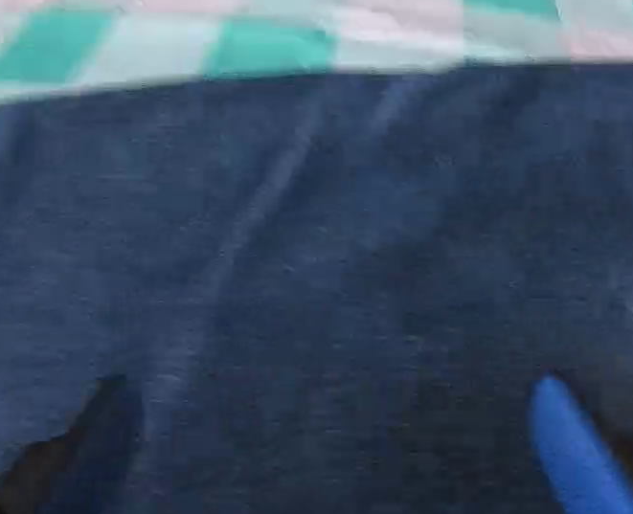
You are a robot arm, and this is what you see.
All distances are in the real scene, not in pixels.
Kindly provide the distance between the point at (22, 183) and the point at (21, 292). 4.5 cm
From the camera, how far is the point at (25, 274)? 16.5 cm
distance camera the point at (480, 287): 16.4 cm
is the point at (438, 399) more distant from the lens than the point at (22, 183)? no
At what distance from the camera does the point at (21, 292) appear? 16.1 cm
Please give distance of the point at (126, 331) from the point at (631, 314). 14.6 cm
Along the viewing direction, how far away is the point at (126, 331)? 15.5 cm
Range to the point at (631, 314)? 15.9 cm
